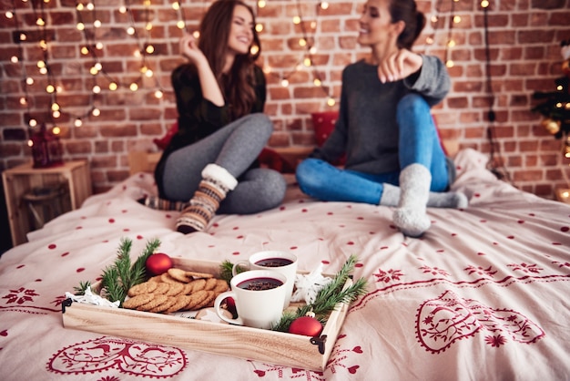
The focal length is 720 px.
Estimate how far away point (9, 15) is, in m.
2.50
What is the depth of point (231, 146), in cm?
180.6
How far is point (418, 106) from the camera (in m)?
1.78
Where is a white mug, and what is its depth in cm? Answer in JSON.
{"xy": [255, 299], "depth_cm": 102.7}
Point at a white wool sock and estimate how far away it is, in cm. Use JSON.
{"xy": [432, 199], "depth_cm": 186.7}
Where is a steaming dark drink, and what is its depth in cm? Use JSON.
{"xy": [259, 283], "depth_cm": 108.1}
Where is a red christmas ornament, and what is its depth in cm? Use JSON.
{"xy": [306, 326], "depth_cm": 101.7}
